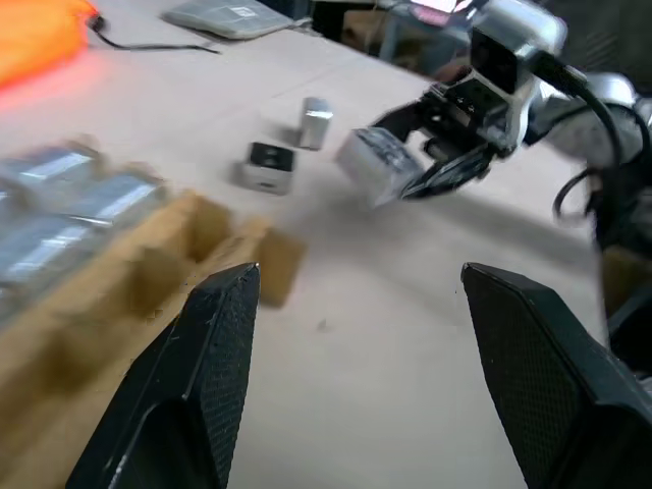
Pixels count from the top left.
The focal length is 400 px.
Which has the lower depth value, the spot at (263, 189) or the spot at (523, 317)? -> the spot at (523, 317)
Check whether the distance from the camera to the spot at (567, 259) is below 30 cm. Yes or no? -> no
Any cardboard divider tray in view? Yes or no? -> yes
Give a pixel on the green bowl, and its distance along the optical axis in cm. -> not found
